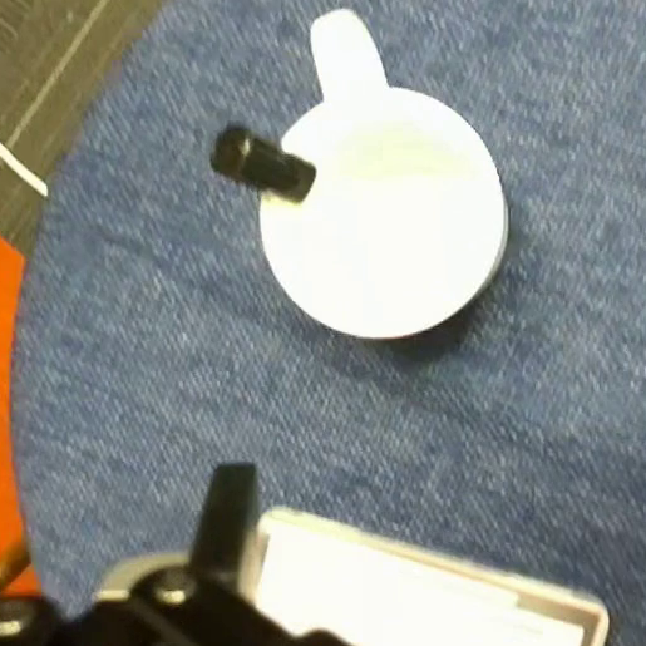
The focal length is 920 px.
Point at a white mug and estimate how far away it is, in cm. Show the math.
Pixel: (386, 242)
Endpoints: (291, 126), (471, 301)
Size in pixels = sqrt((471 - 291)^2 + (301 - 126)^2) = 251 px
Real size: about 8.9 cm
Depth = focal length * real size / size in pixels = 920 * 8.9 / 251 = 32.6 cm
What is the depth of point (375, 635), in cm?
44.9
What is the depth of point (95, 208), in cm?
46.5
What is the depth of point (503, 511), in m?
0.45
